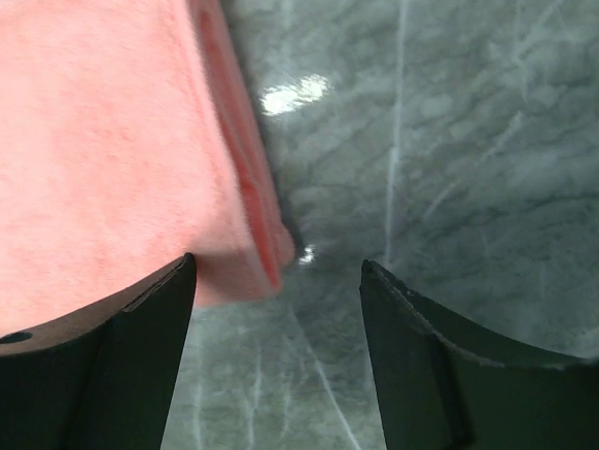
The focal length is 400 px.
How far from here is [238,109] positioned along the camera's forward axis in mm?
139

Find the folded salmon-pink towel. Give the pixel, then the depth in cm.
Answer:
[90,145], 15.0 cm

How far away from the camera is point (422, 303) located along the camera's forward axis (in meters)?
0.10

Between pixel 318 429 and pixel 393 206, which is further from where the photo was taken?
pixel 318 429

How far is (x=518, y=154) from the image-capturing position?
5.23 inches

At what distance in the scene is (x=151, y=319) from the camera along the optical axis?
10.5 cm

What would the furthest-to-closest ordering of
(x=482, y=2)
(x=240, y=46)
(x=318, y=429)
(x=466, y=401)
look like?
(x=318, y=429)
(x=240, y=46)
(x=482, y=2)
(x=466, y=401)

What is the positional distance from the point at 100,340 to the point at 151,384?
0.114 ft

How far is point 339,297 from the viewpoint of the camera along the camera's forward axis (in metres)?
0.16

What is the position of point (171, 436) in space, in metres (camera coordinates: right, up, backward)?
(-0.066, -0.109, -0.207)

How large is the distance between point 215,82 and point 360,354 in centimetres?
11.9

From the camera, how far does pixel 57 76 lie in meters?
0.14

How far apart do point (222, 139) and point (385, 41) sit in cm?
6.3

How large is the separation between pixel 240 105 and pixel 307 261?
0.212 feet

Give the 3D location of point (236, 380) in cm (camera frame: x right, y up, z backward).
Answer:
(-2.9, -7.2, -18.6)

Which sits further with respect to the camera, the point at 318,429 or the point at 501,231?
the point at 318,429

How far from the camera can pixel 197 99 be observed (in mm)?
131

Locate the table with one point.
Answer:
(481,125)

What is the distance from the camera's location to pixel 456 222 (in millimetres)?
143
